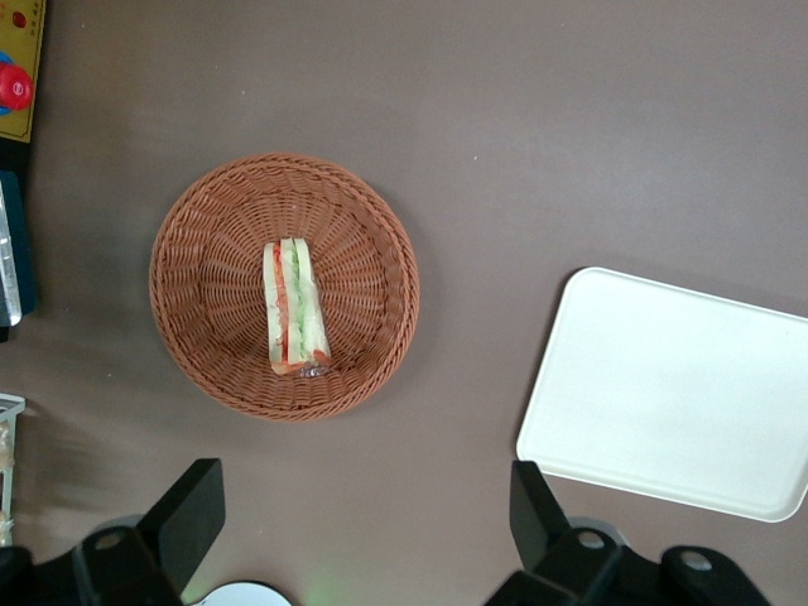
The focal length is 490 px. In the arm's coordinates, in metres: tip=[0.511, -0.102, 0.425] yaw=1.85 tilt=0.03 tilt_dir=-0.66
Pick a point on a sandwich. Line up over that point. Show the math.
Sandwich: pixel (294, 309)
Going straight down, the gripper lands at: (402, 295)
Offset right in the image ≈ -0.107 m
Offset up in the image ≈ -0.007 m
Image right, in the arm's axes = (cos(yaw), sin(yaw)) = (cos(1.85), sin(1.85)) = (-0.276, 0.961)
Image up, in the arm's axes = (-sin(yaw), cos(yaw)) = (-0.961, -0.276)
Move = offset right × image right + offset up × image up = -0.107 × (-0.276, 0.961) + (-0.007) × (-0.961, -0.276) = (0.036, -0.101) m
Goal = tip + move = (0.511, -0.102) + (0.036, -0.101) = (0.547, -0.203) m
Length of the move = √(0.036² + (-0.101)²) = 0.107 m
Already lined up (within 0.02 m)? 0.107 ≥ 0.02, so no
